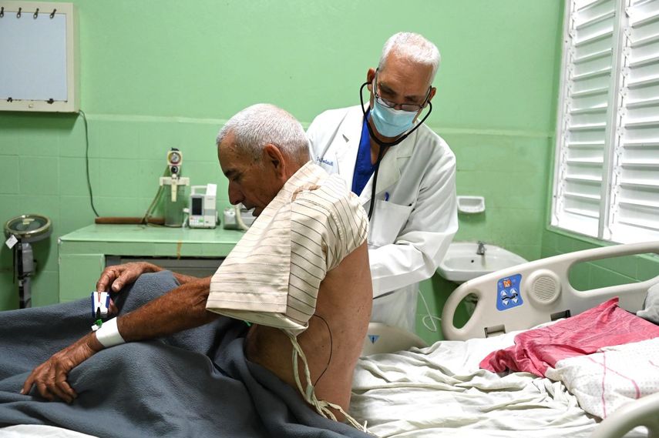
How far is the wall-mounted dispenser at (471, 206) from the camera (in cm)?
330.1
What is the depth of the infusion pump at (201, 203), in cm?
302.3
